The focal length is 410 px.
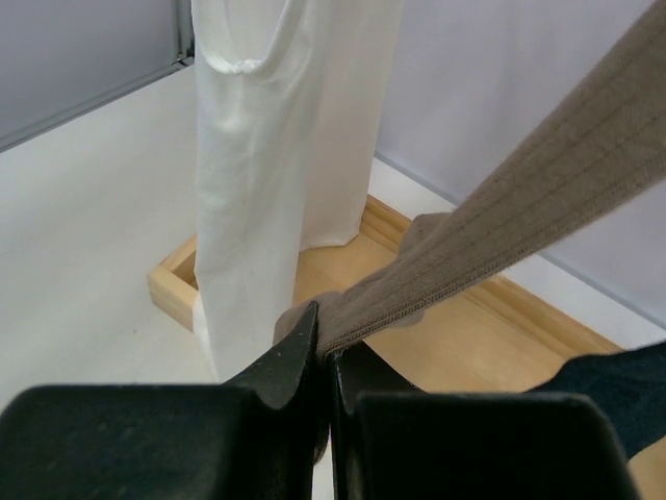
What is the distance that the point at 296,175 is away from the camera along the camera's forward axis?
199 millimetres

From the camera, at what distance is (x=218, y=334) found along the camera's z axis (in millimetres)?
275

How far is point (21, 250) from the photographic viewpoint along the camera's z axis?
1.280 ft

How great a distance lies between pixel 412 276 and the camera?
0.094m

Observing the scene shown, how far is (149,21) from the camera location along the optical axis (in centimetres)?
60.0

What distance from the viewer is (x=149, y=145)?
514mm

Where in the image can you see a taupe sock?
(500, 224)

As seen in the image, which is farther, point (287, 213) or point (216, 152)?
point (287, 213)

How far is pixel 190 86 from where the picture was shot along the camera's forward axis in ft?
1.989

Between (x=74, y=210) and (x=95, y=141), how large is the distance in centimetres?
11.5

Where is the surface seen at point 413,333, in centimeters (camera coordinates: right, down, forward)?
(8.6, 8.6, 43.6)

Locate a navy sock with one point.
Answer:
(614, 380)

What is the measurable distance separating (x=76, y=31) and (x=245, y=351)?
0.500 metres

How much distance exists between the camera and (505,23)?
1.474 ft

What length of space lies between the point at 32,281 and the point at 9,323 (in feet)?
0.141

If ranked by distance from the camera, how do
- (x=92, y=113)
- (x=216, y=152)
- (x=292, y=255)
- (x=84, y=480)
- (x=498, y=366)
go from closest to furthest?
(x=84, y=480)
(x=216, y=152)
(x=292, y=255)
(x=498, y=366)
(x=92, y=113)

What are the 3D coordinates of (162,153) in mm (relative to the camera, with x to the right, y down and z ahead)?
(-214, -126, 511)

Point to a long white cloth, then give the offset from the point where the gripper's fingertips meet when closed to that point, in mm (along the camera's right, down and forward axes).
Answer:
[271,156], offset (-24, -63, 32)

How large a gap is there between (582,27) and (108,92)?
608 mm

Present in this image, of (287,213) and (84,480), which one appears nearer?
(84,480)
